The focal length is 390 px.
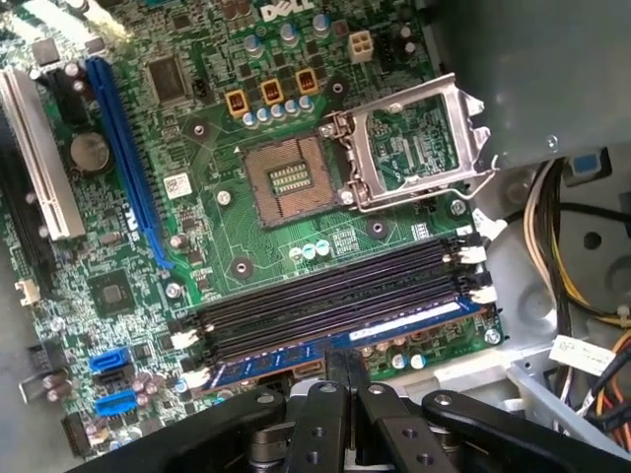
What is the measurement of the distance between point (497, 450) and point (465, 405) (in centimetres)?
1.4

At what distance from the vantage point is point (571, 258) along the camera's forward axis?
0.21 meters

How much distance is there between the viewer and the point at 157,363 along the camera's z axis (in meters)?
0.21

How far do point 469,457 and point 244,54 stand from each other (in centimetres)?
19.6

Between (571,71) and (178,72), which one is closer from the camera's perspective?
(571,71)

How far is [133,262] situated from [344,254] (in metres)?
0.11

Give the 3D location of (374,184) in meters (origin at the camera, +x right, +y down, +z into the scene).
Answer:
(0.029, -0.028, 0.194)

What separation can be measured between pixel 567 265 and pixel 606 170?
0.182 ft

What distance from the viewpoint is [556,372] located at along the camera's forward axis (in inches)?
8.29

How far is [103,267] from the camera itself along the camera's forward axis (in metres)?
0.21

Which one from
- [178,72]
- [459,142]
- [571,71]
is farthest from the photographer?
[178,72]

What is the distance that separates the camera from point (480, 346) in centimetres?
20.9

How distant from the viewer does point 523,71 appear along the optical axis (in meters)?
0.14

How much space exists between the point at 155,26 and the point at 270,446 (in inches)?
7.97

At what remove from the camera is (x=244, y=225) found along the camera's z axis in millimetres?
205

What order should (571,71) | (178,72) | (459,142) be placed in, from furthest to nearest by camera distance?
(178,72), (459,142), (571,71)

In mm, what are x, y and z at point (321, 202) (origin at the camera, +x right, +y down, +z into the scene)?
(3, -20, 201)

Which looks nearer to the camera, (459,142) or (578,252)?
(459,142)

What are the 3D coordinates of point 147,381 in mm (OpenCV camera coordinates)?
(-92, 77, 212)

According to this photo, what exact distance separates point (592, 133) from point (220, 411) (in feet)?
0.43

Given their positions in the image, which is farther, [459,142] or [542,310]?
[542,310]

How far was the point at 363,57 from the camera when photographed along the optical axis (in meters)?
0.19

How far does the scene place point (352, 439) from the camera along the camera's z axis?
4.58 inches
